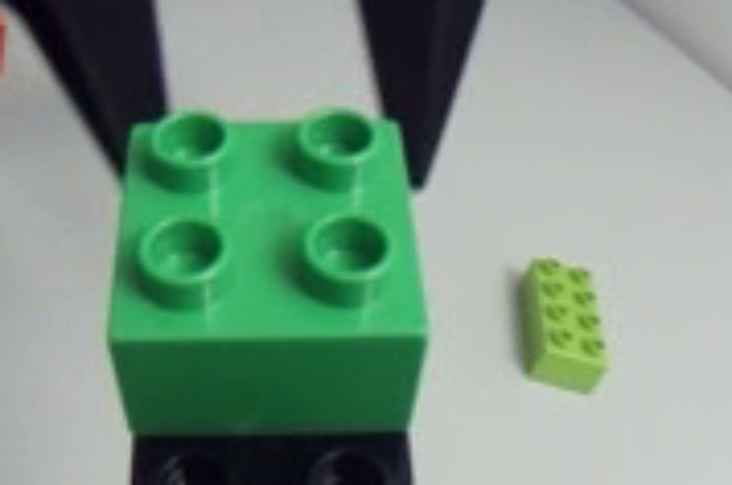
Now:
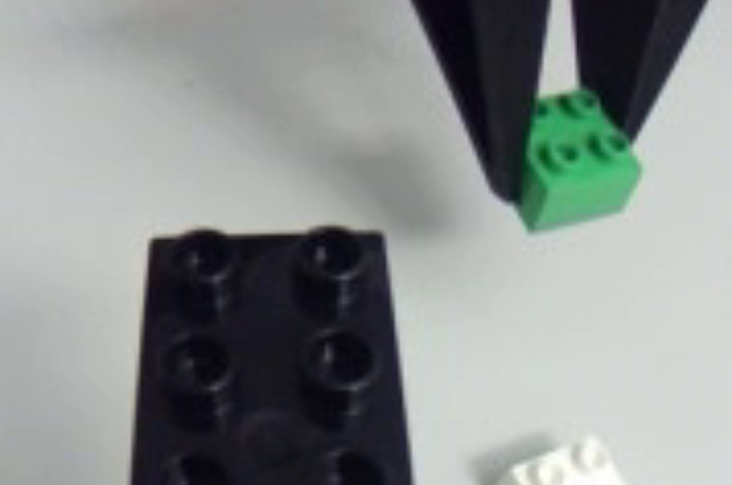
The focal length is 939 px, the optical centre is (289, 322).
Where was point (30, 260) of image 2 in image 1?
out of view
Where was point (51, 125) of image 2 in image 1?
out of view
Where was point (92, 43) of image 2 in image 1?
out of view
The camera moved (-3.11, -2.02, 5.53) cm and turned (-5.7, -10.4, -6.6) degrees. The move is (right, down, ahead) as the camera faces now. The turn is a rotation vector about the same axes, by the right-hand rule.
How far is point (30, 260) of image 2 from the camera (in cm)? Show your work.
Same point in image 1: out of view, so can't triangulate
Depth ~ 27.9 cm
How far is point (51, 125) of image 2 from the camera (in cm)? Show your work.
Same point in image 1: out of view, so can't triangulate
Depth ~ 31.7 cm
